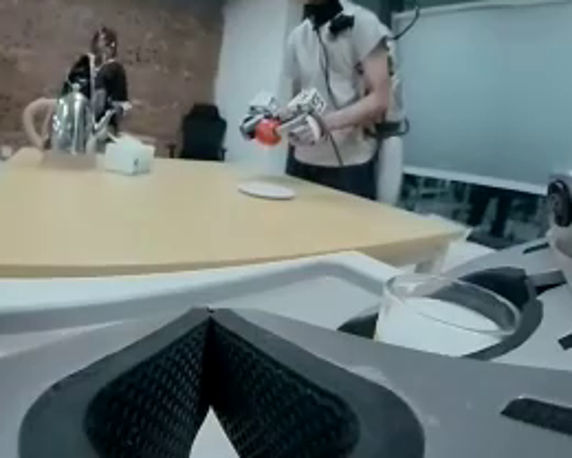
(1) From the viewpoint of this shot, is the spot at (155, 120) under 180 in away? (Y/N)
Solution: Y
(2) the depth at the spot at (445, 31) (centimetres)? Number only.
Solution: 213.2
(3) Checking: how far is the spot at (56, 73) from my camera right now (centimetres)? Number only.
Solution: 239.7
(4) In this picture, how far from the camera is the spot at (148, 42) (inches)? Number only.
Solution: 114.3
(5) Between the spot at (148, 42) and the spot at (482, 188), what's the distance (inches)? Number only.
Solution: 129.9
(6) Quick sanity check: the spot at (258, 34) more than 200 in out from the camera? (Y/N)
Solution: N
